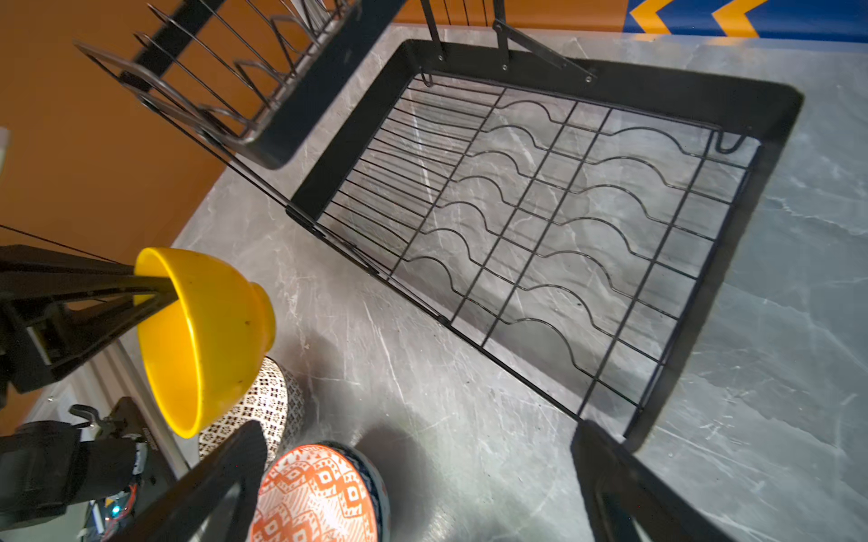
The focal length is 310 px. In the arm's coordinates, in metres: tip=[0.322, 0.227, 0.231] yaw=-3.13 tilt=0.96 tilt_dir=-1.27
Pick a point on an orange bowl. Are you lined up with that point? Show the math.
Orange bowl: pixel (320, 492)
Going straight down, the gripper lands at: (508, 419)
Offset right in the image: about -0.148 m
Offset up in the image: about -0.049 m
Image right, in the arm's axes = (cos(yaw), sin(yaw)) = (cos(-3.13), sin(-3.13)) = (-1.000, -0.012)
Image up, in the arm's axes = (-sin(yaw), cos(yaw)) = (0.012, -1.000)
Move = offset right * image right + offset up * image up = -0.148 * (-1.000, -0.012) + (-0.049) * (0.012, -1.000) = (0.147, 0.051) m
New position = tip + move = (0.322, 0.227) + (0.147, 0.051) = (0.469, 0.278) m
Length of the move = sqrt(0.147^2 + 0.051^2) = 0.156 m
Lined up (within 0.02 m)? 0.156 >= 0.02, so no
